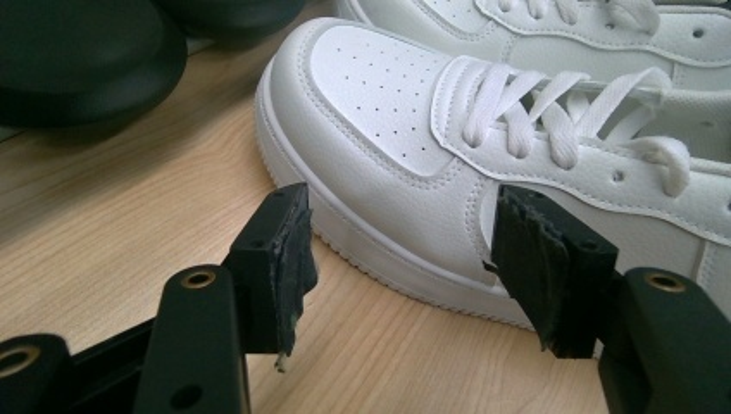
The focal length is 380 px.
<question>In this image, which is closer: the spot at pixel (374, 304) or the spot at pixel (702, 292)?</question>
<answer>spot at pixel (702, 292)</answer>
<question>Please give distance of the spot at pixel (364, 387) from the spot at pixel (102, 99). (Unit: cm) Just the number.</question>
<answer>14.8</answer>
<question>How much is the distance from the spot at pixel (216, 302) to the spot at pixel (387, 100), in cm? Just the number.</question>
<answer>10.6</answer>
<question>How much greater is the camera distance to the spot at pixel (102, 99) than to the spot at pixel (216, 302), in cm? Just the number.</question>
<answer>7.5</answer>
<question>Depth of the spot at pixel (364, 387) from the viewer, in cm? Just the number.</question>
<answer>14.9</answer>
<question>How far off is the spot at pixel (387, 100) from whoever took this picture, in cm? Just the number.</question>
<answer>14.5</answer>
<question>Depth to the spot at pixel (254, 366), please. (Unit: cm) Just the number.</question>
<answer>14.1</answer>
